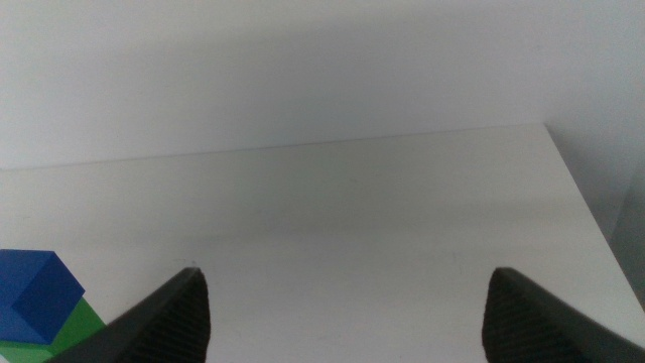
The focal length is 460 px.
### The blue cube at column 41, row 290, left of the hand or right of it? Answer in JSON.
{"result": "left"}

